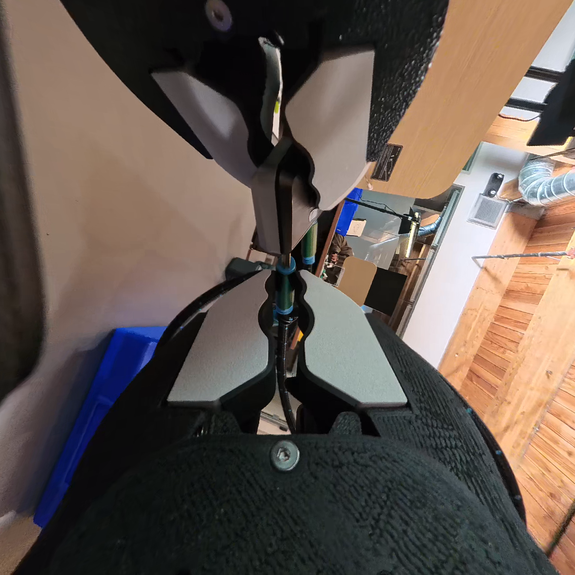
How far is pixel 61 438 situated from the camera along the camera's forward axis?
0.740 ft

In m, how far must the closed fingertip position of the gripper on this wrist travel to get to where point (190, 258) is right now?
0.23

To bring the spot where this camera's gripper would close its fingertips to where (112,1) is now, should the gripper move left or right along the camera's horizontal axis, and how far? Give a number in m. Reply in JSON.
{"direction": "left", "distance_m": 0.042}

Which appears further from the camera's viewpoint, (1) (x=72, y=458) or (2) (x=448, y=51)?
(2) (x=448, y=51)

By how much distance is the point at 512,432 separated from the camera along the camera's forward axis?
8.269ft

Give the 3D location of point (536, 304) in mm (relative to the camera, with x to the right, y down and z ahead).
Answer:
(3025, 209, 2934)

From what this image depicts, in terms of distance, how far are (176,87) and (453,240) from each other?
14.415ft

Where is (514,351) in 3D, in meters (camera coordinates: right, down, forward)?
(2.833, 0.802, 3.012)

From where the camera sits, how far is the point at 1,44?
11.5cm

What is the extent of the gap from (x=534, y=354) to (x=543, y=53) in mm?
3754

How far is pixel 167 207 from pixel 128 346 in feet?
0.48

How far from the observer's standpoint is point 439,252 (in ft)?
12.05

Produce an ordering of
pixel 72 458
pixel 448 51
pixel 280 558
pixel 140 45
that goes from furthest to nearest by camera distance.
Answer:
pixel 448 51 → pixel 72 458 → pixel 140 45 → pixel 280 558

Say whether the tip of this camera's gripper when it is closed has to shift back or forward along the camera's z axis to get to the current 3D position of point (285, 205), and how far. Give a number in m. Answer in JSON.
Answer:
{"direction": "back", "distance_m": 0.044}

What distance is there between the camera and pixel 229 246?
0.45 meters

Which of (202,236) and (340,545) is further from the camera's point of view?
(202,236)

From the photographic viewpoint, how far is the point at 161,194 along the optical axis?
0.24m

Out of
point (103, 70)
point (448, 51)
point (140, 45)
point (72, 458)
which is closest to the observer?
point (140, 45)

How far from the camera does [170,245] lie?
28.5 cm

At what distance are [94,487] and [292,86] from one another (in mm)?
109

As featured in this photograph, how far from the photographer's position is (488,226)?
349.6 centimetres

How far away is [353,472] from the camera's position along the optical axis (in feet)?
0.15

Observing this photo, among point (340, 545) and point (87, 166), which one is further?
point (87, 166)

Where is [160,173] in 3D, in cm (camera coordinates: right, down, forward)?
(-12.3, -11.0, 23.4)

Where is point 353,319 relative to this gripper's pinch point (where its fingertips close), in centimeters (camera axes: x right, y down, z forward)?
(2.6, 2.0, -5.3)

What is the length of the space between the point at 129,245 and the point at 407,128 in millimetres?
497

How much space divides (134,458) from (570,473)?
356.5 cm
